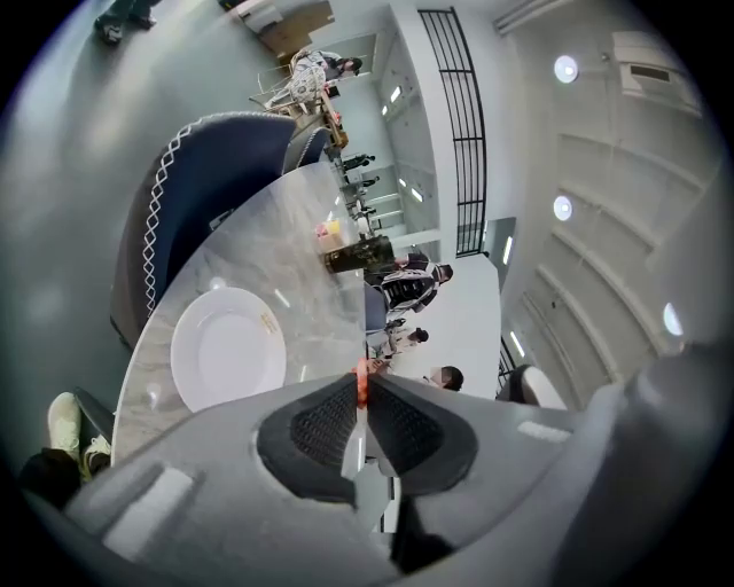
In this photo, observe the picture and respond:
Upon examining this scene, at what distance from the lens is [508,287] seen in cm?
461.0

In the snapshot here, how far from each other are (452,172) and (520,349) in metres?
6.07

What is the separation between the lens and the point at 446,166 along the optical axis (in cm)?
294.2

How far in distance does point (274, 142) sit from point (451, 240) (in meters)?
4.57

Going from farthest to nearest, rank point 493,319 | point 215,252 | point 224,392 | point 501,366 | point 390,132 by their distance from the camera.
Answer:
1. point 390,132
2. point 501,366
3. point 493,319
4. point 215,252
5. point 224,392

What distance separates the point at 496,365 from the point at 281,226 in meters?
3.35

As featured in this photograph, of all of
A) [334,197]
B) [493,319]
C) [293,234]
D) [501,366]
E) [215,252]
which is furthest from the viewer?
[501,366]

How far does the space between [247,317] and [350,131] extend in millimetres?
6495

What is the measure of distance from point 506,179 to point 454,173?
137.8 centimetres

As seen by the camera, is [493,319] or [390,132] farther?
[390,132]

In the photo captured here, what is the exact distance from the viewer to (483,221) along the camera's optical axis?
3714mm

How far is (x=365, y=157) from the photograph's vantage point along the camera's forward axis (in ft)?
15.92

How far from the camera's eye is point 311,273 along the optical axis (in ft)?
1.26

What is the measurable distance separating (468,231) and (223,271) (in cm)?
493.6

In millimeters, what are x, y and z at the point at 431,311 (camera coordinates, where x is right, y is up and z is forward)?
(1248, -379, 3081)

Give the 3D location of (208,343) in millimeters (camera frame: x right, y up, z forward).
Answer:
(-151, -51, 130)

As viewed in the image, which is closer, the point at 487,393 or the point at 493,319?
the point at 487,393

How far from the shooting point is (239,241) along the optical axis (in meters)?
0.20

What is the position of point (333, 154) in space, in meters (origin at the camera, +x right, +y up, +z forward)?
(-0.995, 4.354, 4.621)

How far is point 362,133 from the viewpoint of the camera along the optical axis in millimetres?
4323

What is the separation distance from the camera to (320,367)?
0.33 m

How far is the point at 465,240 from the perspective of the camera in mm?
4101

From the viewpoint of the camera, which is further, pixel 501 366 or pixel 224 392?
pixel 501 366
